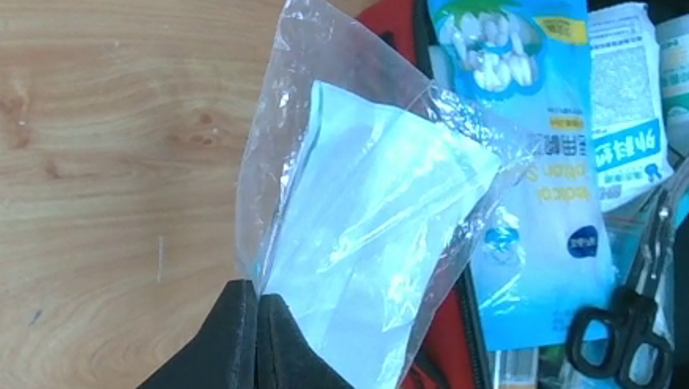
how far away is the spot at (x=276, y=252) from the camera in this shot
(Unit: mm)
150 millimetres
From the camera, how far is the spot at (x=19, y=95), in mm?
306 millimetres
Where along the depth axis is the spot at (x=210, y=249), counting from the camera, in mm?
331 millimetres
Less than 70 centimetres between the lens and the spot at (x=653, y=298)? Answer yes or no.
Yes
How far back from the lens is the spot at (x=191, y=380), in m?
0.088 metres
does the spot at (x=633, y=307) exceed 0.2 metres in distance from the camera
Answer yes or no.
Yes
